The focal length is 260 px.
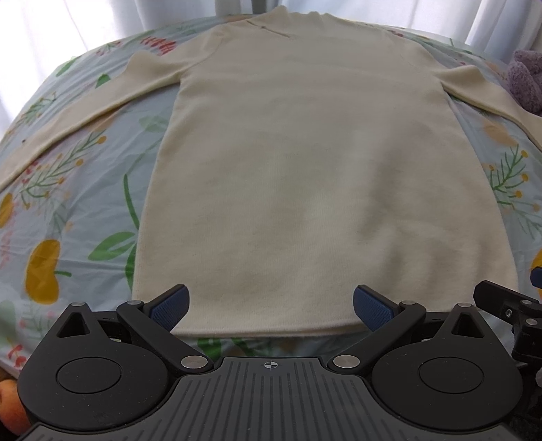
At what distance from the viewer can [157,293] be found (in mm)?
184

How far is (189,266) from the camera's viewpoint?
0.642ft

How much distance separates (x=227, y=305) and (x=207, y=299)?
0.017m

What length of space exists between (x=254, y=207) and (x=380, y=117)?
18.6 centimetres

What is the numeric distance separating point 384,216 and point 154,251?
0.646ft

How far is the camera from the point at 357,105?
27.5cm

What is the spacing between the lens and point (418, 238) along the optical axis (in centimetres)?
20.0

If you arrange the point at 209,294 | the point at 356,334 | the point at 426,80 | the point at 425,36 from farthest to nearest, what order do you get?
the point at 425,36, the point at 426,80, the point at 209,294, the point at 356,334

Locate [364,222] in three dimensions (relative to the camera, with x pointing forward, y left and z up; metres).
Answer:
(0.204, -0.077, -0.001)

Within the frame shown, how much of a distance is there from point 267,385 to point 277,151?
0.218 meters

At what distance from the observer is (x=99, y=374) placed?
4.7 cm

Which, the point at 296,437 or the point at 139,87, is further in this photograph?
the point at 139,87

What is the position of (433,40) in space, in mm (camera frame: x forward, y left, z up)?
(438, -412, 460)

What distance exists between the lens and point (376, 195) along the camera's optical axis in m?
0.216

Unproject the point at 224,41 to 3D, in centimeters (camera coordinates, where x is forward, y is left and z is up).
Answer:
(35.8, 7.8, 30.3)

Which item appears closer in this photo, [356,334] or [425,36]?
[356,334]

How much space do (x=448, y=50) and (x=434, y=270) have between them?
517mm

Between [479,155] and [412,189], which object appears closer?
[412,189]

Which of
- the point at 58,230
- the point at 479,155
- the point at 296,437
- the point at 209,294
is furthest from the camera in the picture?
the point at 479,155

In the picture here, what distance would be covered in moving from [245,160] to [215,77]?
158 millimetres

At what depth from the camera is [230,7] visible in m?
0.437

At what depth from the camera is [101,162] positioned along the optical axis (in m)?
0.258

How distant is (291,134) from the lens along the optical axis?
0.254 m
